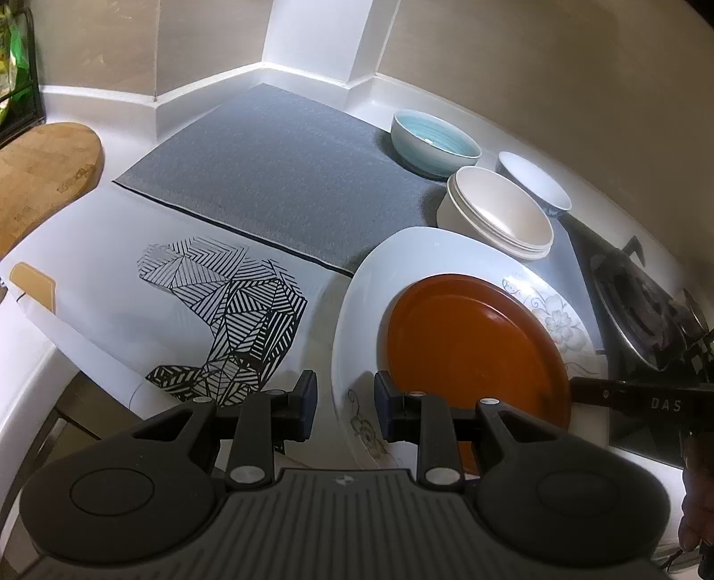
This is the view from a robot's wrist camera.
1. What's the depth to the grey mat at pixel (276, 178)? Write none for anything that's not in the picture.
306 mm
2. Between point (543, 539) and point (216, 223), how far is it?
272 mm
